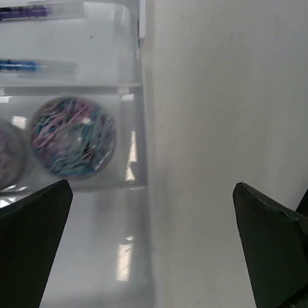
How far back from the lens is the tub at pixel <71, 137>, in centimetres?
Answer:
19.8
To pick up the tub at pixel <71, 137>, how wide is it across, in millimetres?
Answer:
58
